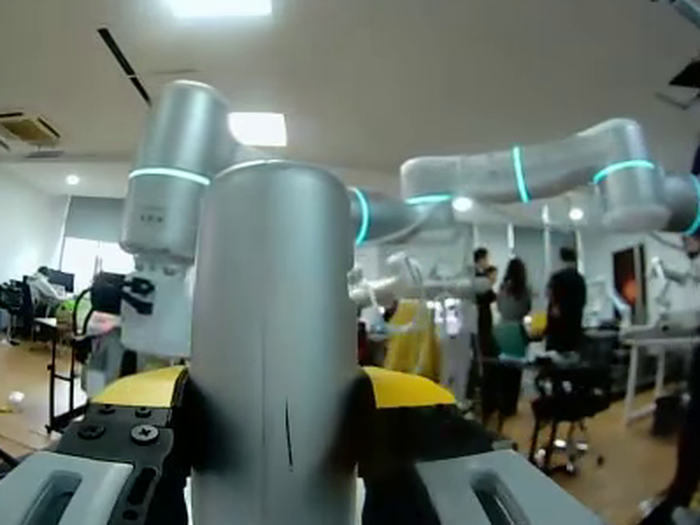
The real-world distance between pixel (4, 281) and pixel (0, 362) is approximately 1.93 metres.
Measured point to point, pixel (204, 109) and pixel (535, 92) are 3.03 metres apart.
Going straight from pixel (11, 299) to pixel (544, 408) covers 5.59 metres.
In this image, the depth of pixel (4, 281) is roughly 3.51 metres.
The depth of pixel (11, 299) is 3.26 metres.
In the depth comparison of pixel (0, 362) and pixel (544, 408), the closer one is pixel (544, 408).
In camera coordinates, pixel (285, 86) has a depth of 2.59 metres.
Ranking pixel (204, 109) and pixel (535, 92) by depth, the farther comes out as pixel (535, 92).
